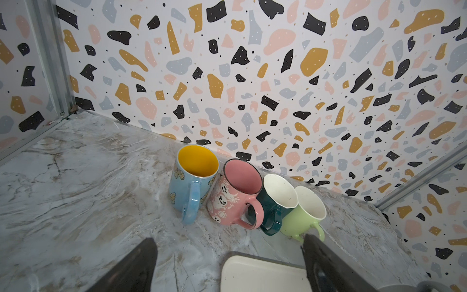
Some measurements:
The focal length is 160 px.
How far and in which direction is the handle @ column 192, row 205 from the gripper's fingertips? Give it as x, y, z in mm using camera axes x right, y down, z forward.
-63, 29, 176

